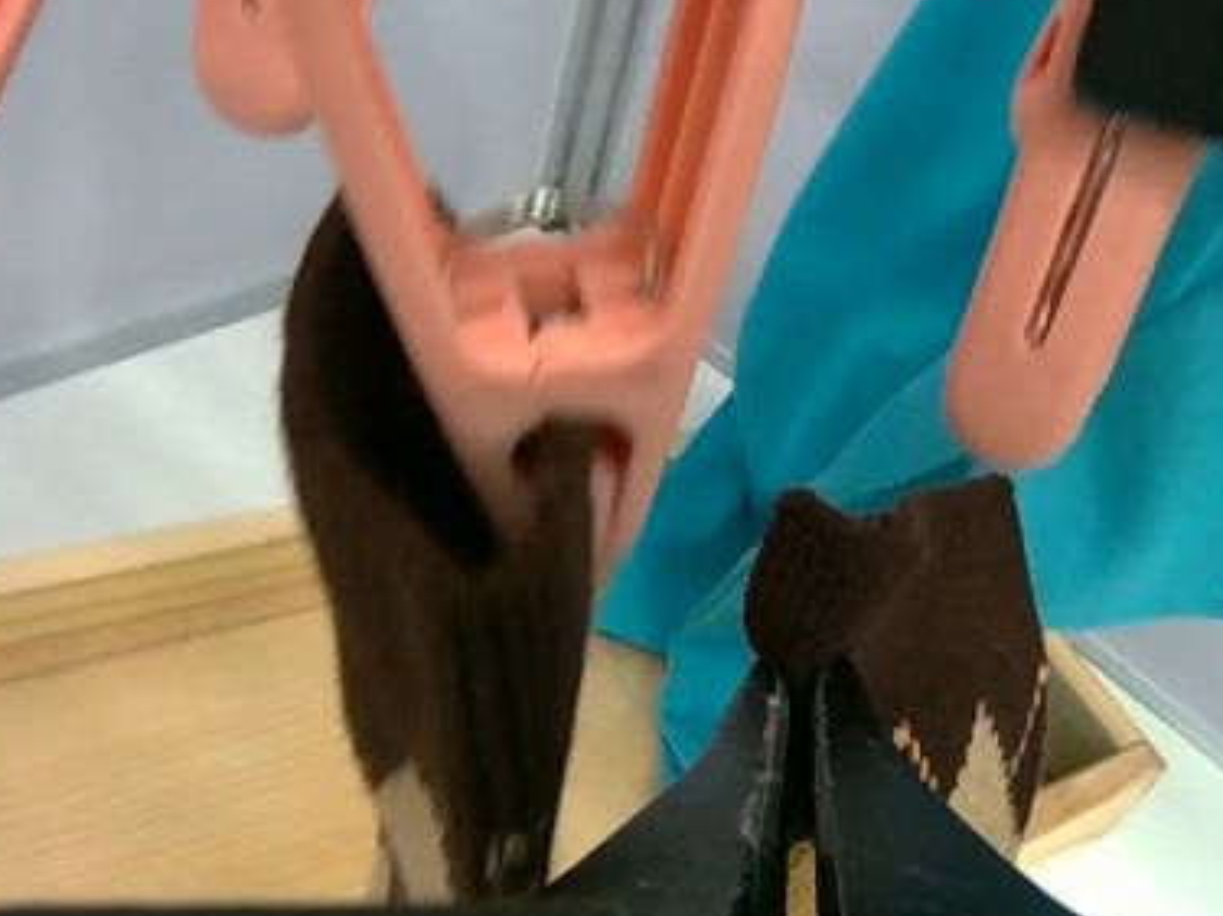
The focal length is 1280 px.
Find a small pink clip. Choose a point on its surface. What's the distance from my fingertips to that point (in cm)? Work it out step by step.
Where the fingertips would meet: pixel (793, 687), depth ~ 14.9 cm
Small pink clip: pixel (1097, 187), depth ~ 11.4 cm
Ahead = object depth - fingertip depth = 11.4 - 14.9 = -3.5 cm
Right of the fingertips ~ 2.8 cm
Down from the fingertips ~ -4.9 cm
Total distance = sqrt(ahead**2 + right**2 + down**2) = sqrt((-3.5)**2 + 2.8**2 + (-4.9)**2) = 6.6 cm
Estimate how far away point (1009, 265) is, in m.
0.119
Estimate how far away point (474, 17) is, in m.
0.660
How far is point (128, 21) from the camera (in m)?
0.513
